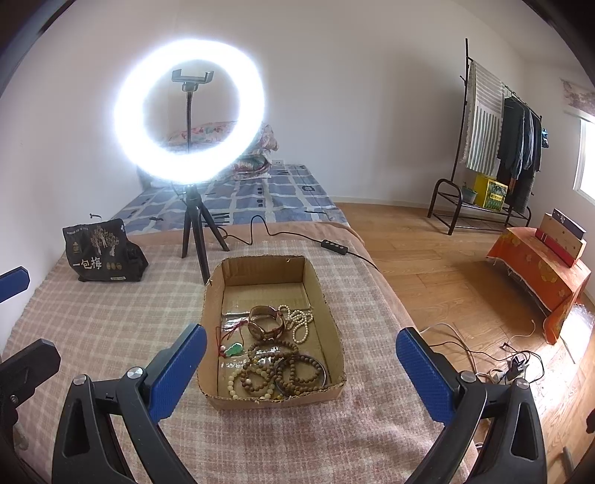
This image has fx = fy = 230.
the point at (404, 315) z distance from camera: 41.1 centimeters
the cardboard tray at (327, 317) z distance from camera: 32.0 centimeters
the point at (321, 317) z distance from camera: 34.1 centimeters
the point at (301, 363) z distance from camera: 30.1 centimeters
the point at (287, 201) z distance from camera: 90.9 centimeters
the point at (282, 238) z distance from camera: 60.6 centimeters
